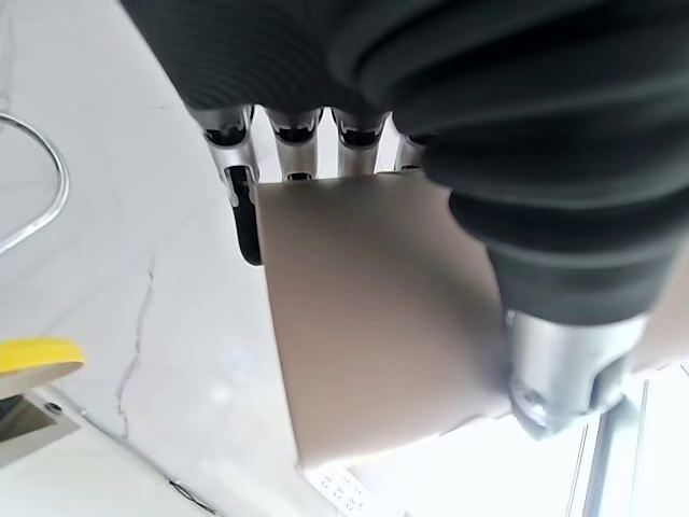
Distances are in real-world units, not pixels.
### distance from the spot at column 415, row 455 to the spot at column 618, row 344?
96.2 centimetres.

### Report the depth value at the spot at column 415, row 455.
90.5 centimetres.

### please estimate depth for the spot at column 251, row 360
78.5 centimetres.

